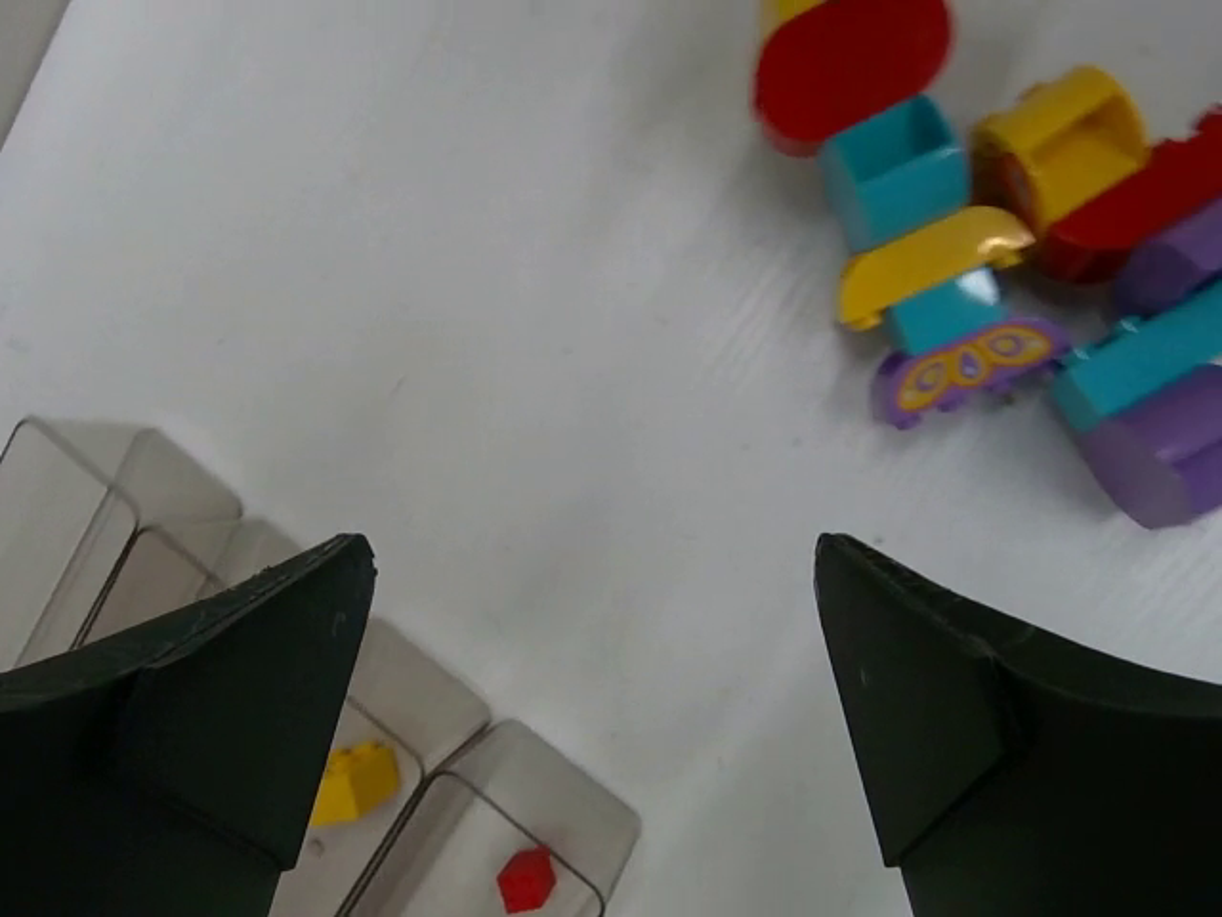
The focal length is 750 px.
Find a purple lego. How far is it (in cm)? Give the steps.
Location: (1177, 258)
Opposite edges: (1157, 236), (1190, 292)
Size in pixels = sqrt((1190 - 1157)**2 + (292 - 236)**2) = 65 px
True size ~ 1.9 cm
Depth = focal length * true size / size in pixels = 750 * 1.9 / 65 = 21.9 cm
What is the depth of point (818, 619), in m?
0.293
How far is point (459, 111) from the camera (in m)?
0.329
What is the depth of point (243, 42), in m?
0.357
